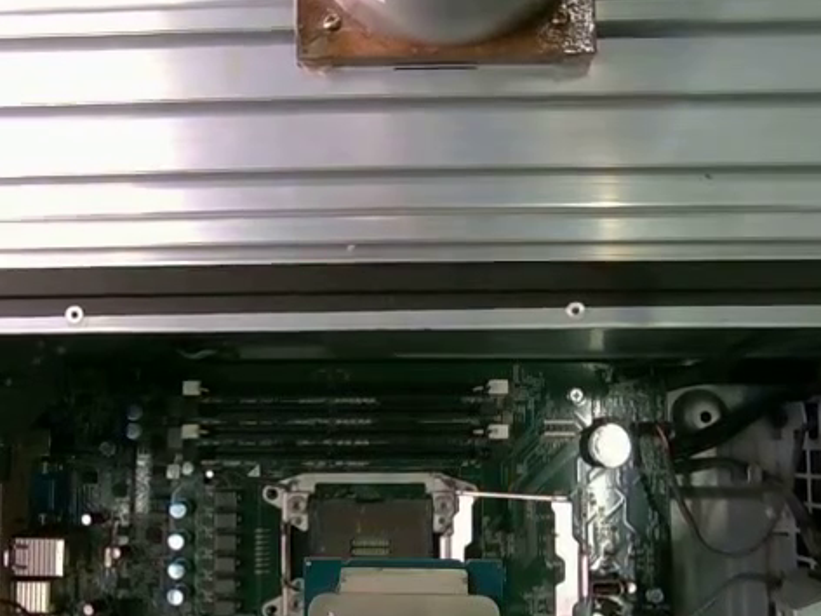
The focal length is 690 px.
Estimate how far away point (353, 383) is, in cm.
33.4
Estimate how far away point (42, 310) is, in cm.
19.1
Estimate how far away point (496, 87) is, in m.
0.37
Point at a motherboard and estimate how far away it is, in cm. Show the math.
Pixel: (190, 482)
Endpoints: (13, 545), (668, 549)
Apparent size = √((668 - 13)² + (549 - 545)²) = 655 px
Physical size ≈ 30.2 cm
Distance from the camera = focal length × physical size / apparent size = 690 × 30.2 / 655 = 31.8 cm
